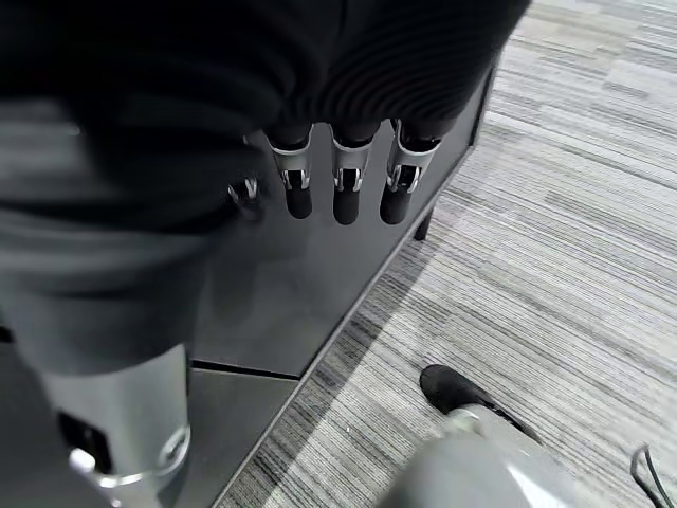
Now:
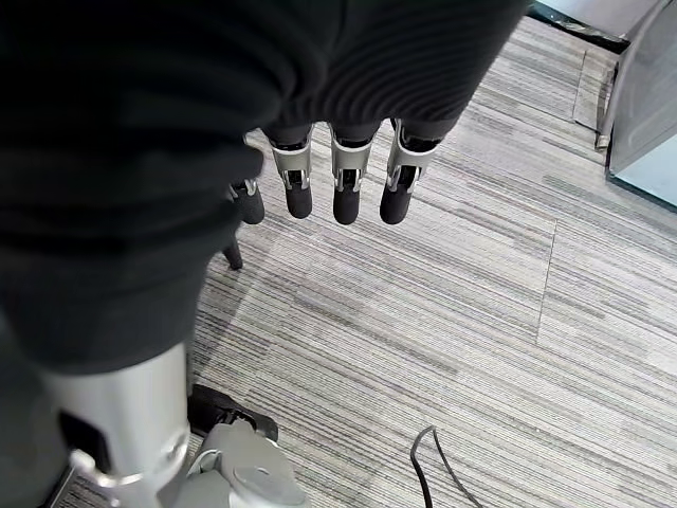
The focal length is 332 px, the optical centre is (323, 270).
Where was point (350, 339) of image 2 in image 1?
[543, 323]
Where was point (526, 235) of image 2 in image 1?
out of view
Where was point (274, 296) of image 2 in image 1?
[456, 269]
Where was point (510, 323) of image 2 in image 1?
out of view
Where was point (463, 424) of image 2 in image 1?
out of view
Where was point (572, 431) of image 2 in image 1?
out of view
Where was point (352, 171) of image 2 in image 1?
on the gripper
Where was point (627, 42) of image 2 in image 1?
out of view
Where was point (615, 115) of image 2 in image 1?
out of view
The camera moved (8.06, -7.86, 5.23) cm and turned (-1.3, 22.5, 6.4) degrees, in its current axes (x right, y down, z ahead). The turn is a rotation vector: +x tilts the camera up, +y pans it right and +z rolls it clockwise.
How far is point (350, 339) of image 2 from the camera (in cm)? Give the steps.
Same point in image 1: (543, 323)
Lens distortion: small
Without the rotation = (543, 323) rotated by (1.3, -22.5, -6.4) degrees = (391, 293)
Shift in y = 293 - 339 = -46 px
Pixels from centre = 293 - 270 = 23 px
Depth = (focal length · move down - pixels from centre · move ahead) / shift = (332 · (-7.86) - 23 · 5.23) / (-46) = (-2609.52 - 120.29) / (-46) = -2729.81 / (-46) = 59.3 cm
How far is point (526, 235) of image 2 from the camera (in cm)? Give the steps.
Same point in image 1: out of view, so can't triangulate
Estimated depth ≈ 71.3 cm
